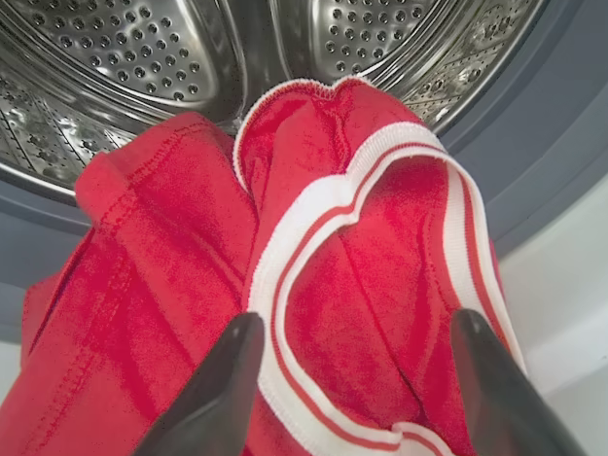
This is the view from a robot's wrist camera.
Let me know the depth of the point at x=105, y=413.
5.4 in
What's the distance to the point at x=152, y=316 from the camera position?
5.7 in
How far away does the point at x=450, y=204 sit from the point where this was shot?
5.3 in
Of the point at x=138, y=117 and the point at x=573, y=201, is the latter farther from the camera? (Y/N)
N
